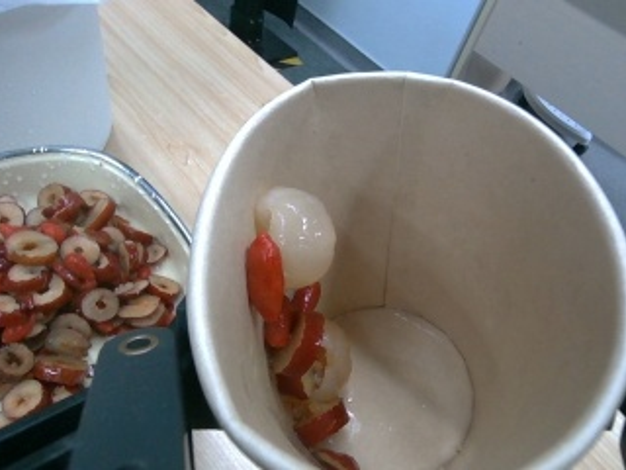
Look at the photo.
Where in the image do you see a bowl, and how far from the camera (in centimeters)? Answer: (x=45, y=284), 18 cm
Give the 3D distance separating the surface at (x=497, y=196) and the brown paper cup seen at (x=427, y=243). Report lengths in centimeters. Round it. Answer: 5 cm
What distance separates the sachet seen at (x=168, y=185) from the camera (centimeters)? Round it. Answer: I can't spot any sachet.
